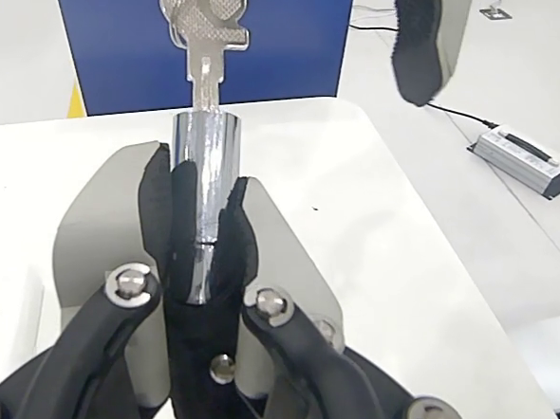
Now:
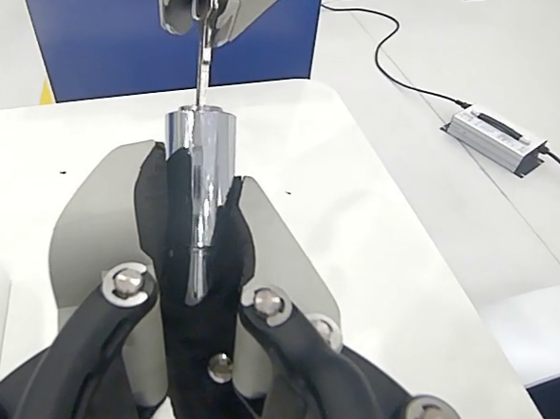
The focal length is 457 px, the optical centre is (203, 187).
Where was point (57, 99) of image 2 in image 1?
[88, 112]
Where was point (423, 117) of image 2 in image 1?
[450, 136]
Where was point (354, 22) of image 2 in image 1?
[380, 40]
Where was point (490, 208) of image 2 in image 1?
[517, 229]
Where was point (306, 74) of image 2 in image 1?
[333, 92]
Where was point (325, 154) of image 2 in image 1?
[351, 171]
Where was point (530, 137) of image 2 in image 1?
[558, 159]
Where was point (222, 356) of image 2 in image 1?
moved
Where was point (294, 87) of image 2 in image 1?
[321, 105]
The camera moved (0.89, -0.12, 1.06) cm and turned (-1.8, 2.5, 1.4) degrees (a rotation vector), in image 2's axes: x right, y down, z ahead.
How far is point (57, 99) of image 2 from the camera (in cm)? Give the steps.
In image 1: (88, 112)
Lens distortion: small
Corrected for the turn = (88, 112) rotated by (1.8, -2.5, -1.4) degrees = (64, 99)
Shift in x = 64 - 57 = 7 px, too small to triangulate
Estimated depth ~ 69.8 cm
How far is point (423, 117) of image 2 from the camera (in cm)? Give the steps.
In image 1: (450, 136)
Lens distortion: small
Corrected for the turn = (450, 136) rotated by (1.8, -2.5, -1.4) degrees = (424, 117)
Shift in x = 424 - 423 = 1 px, too small to triangulate
Estimated depth ~ 155.1 cm
